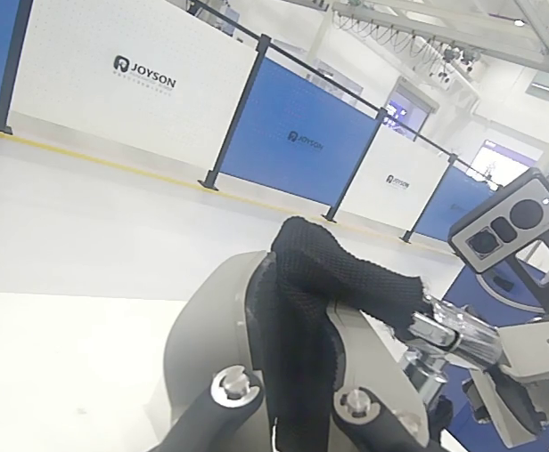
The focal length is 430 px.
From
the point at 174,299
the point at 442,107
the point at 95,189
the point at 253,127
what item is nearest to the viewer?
the point at 174,299

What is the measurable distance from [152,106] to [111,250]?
1555 mm

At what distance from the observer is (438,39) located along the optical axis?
619.7 cm

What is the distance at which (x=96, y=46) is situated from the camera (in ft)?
9.782

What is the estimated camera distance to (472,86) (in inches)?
255.43

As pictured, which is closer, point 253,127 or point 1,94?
point 1,94

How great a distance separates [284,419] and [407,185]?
4619 mm

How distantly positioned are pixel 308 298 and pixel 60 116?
10.908ft

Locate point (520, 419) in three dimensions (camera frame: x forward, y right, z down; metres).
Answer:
(0.164, 0.105, 0.081)

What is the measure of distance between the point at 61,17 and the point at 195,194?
1.377 m

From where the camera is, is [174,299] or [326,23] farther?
[326,23]

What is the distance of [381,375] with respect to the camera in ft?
0.325

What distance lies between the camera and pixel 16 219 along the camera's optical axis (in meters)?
1.995

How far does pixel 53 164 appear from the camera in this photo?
2741 mm

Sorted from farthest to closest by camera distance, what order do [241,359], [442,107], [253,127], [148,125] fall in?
1. [442,107]
2. [253,127]
3. [148,125]
4. [241,359]

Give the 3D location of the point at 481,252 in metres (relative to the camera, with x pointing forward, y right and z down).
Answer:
(0.265, 0.132, 0.016)

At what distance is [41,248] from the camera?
186.4 centimetres

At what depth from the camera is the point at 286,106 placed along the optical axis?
3776mm

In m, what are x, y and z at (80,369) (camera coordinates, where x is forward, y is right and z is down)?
(0.408, -0.191, 0.140)

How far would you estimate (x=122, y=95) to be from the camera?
3.180 m

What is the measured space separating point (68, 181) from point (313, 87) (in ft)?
7.082

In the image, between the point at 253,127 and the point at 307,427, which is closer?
the point at 307,427

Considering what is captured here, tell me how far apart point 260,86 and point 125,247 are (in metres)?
1.996
